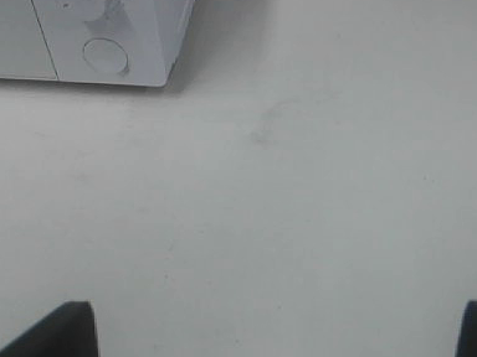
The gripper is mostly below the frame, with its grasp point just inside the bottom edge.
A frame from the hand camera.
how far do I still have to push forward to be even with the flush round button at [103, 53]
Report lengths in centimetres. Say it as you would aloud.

Forty-one centimetres.

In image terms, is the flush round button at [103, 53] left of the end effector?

Yes.

